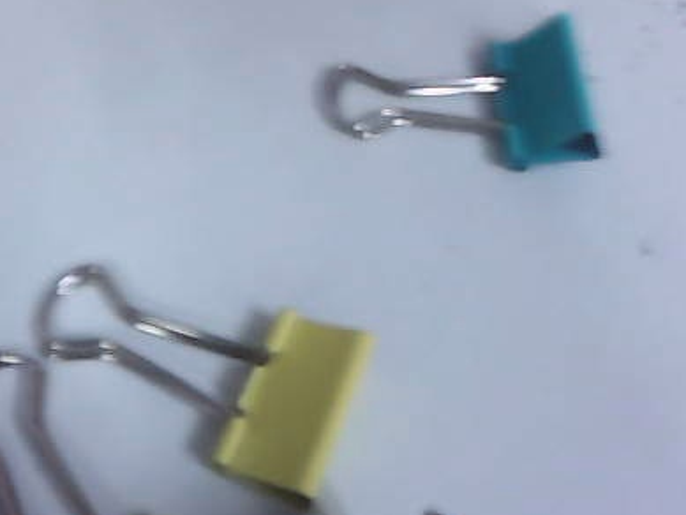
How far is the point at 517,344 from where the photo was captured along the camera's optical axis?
0.400ft

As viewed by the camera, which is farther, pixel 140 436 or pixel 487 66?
pixel 487 66

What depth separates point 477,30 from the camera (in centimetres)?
14.0

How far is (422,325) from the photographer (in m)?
0.118

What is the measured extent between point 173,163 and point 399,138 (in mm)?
36

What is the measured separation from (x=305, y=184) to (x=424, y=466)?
0.143 ft

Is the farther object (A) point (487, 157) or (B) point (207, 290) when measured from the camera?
(A) point (487, 157)

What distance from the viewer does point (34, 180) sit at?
108mm

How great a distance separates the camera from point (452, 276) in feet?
0.402

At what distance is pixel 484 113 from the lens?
135 millimetres

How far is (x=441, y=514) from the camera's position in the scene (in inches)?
4.35

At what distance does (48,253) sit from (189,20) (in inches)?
1.72

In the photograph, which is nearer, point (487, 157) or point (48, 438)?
point (48, 438)

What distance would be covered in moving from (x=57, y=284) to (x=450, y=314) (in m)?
0.056

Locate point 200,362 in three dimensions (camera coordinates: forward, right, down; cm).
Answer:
(10.7, -1.9, 1.4)

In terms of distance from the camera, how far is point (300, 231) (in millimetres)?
117

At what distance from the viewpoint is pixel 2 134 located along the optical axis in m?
0.109

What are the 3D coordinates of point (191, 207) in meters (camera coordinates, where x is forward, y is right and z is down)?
(0.114, -0.022, -0.007)

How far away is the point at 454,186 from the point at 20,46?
69mm

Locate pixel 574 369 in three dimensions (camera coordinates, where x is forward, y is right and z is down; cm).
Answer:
(12.4, 3.4, 1.7)
